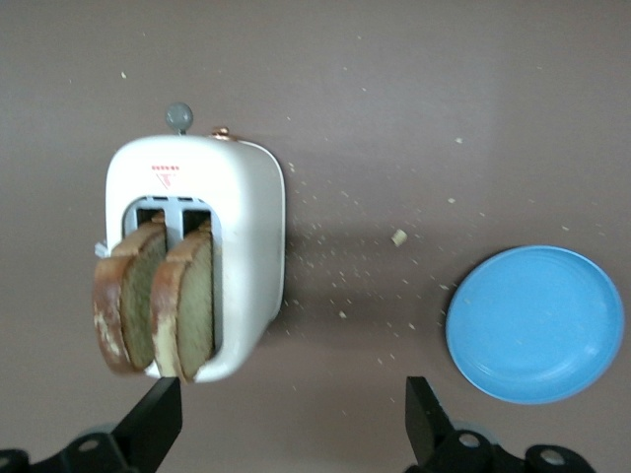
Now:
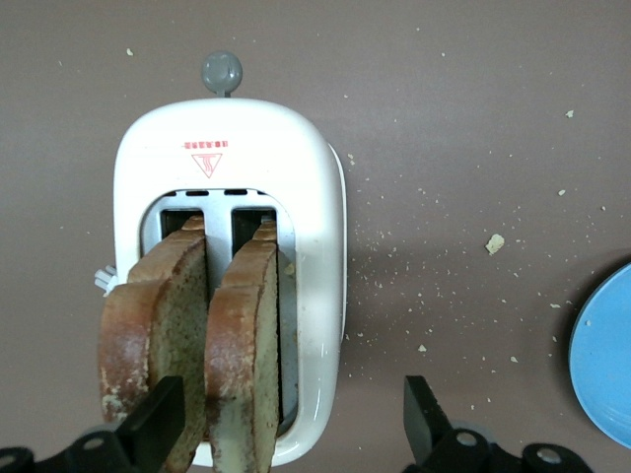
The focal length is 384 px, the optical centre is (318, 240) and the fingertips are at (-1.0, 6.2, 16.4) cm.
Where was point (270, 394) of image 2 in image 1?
[202, 329]
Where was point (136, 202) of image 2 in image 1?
[120, 202]
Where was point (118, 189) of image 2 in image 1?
[109, 193]
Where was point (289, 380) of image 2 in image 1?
[219, 324]
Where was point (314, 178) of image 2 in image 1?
[234, 192]
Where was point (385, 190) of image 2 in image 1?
[316, 192]
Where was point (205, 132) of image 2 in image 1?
[165, 159]
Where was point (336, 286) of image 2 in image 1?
[251, 263]
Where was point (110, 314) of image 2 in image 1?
[99, 273]
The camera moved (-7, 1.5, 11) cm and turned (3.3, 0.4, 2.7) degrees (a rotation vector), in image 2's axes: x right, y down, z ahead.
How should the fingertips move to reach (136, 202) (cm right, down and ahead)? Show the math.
In image 1: (120, 202)
Lens distortion: small
Corrected for the turn = (120, 202) rotated by (-3.3, -0.4, -2.7) degrees = (116, 234)
Disparity in y = 234 - 202 = 32 px
Pixels from centre = 234 - 240 = -6 px
Depth = (focal length * move down - pixels from centre * move ahead) / disparity = (384 * 1.5 - (-6) * 11) / 32 = (576 - (-66)) / 32 = 642 / 32 = 20.1 cm
Right of the camera = (x - centre x) * depth / focal length = (136 - 318) * 20.1 / 384 = -9.5 cm
Down from the camera = (y - centre y) * depth / focal length = (202 - 240) * 20.1 / 384 = -2.0 cm
From the fingertips = (right, down, depth) - fingertips = (-9.5, -2.0, 20.1) - (-1.0, 6.2, 16.4) = (-8.5, -8.2, 3.7) cm
Between the fingers? no
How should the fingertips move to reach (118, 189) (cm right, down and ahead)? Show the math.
In image 1: (109, 193)
Lens distortion: small
Corrected for the turn = (109, 193) rotated by (-3.3, -0.4, -2.7) degrees = (105, 225)
Disparity in y = 225 - 189 = 36 px
Pixels from centre = 225 - 240 = -15 px
Depth = (focal length * move down - pixels from centre * move ahead) / disparity = (384 * 1.5 - (-15) * 11) / 36 = (576 - (-165)) / 36 = 741 / 36 = 20.6 cm
Right of the camera = (x - centre x) * depth / focal length = (118 - 318) * 20.6 / 384 = -10.7 cm
Down from the camera = (y - centre y) * depth / focal length = (189 - 240) * 20.6 / 384 = -2.7 cm
From the fingertips = (right, down, depth) - fingertips = (-10.7, -2.7, 20.6) - (-1.0, 6.2, 16.4) = (-9.7, -8.9, 4.2) cm
Between the fingers? no
